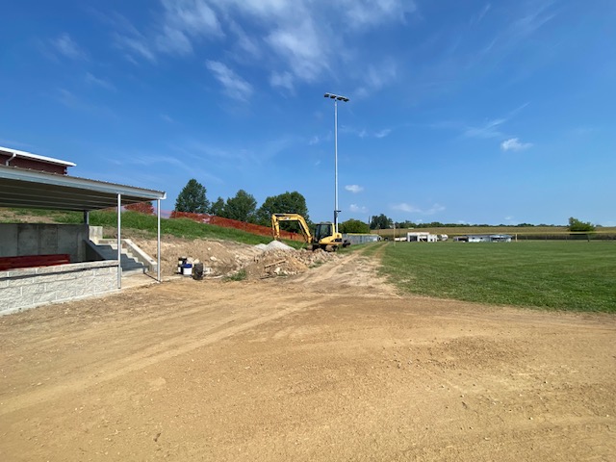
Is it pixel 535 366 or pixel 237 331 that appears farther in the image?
pixel 237 331

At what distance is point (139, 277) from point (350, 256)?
59.7 feet

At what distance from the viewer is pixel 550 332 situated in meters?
6.14

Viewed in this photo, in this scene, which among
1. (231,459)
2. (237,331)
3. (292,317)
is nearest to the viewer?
(231,459)

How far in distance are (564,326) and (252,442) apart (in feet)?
23.0

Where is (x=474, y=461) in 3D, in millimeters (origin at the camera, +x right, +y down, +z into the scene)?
(1454, 2007, 2670)

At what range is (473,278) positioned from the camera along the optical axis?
1379cm

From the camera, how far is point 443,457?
272 cm

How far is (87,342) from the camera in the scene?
5832mm

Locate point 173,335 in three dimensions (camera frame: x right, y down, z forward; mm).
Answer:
(-2713, 2110, 6195)

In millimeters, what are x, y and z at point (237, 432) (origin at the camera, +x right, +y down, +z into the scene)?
(-716, 2041, 3104)

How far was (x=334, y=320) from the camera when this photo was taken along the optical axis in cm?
724

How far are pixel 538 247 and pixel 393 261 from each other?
31538 millimetres

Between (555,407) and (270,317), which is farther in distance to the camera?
(270,317)

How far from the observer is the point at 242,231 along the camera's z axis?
37344 millimetres

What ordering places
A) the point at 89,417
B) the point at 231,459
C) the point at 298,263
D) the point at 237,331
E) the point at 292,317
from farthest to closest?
the point at 298,263, the point at 292,317, the point at 237,331, the point at 89,417, the point at 231,459

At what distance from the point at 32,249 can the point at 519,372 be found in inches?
684

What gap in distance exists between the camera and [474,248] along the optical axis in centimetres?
4256

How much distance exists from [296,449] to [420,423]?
52.8 inches

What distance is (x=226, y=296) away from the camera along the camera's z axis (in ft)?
33.3

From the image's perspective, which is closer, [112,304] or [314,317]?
[314,317]

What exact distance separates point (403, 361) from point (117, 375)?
4.24 m

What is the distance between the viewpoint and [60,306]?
8555mm
